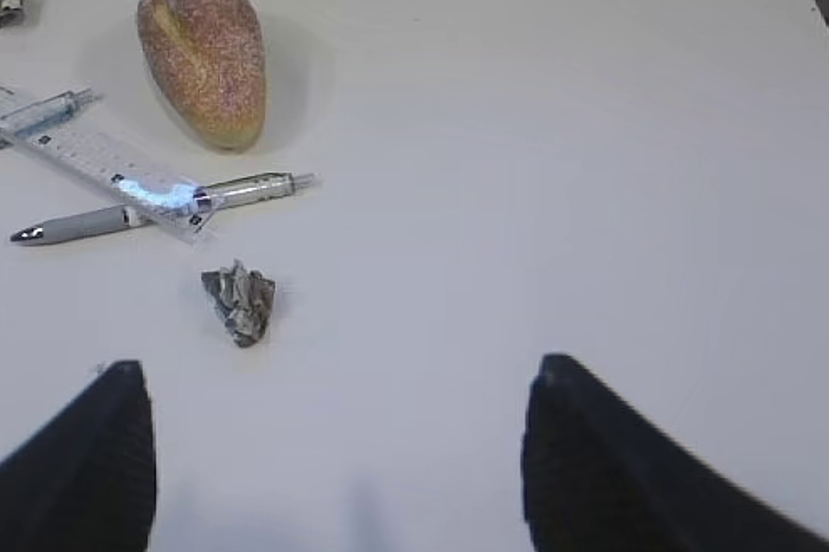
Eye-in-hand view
[request] Distance the end effector must still advance to come level with the paper seen at (242, 302)? Roughly is fine.
[reply] 8 inches
[request] Sighting down the gripper, is the paper seen at (242, 302) within 2 inches of that line? (yes/no)
[reply] no
